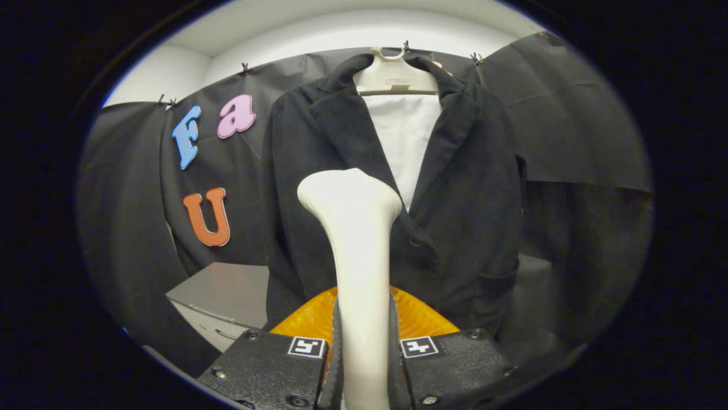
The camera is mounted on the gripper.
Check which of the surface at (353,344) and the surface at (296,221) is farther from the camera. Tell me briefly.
Probably the surface at (296,221).
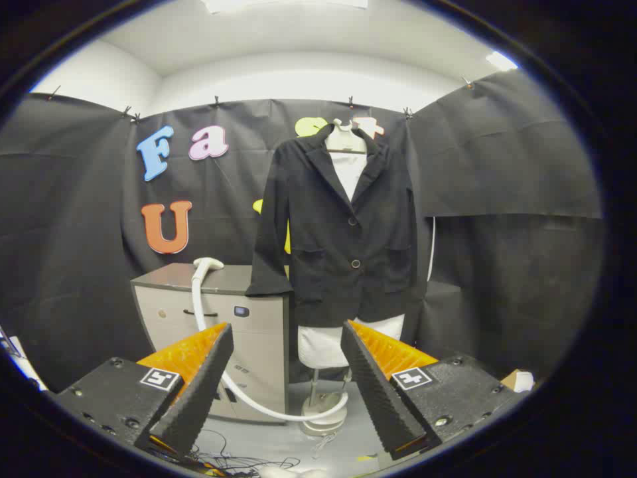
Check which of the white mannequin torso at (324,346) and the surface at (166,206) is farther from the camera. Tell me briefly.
Probably the surface at (166,206).
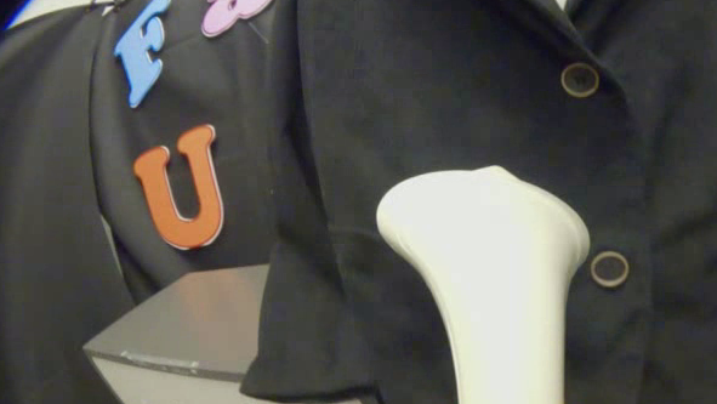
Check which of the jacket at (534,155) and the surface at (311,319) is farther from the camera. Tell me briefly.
Probably the surface at (311,319).
